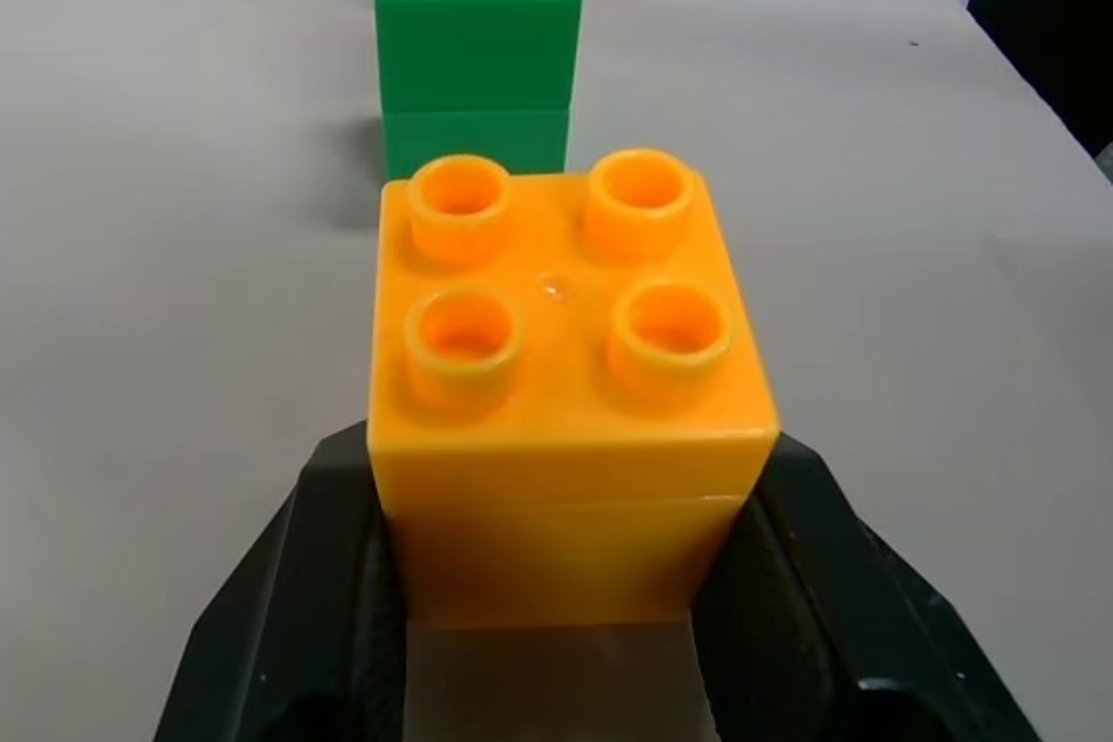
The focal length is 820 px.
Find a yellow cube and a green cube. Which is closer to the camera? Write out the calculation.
Yellow cube: pixel (556, 369), depth ≈ 7.0 cm
Green cube: pixel (481, 32), depth ≈ 12.2 cm
Compare the depths: 7.0 < 12.2
Closer: yellow cube
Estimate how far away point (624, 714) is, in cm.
8.2
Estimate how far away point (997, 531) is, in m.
0.098
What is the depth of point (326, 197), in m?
0.144
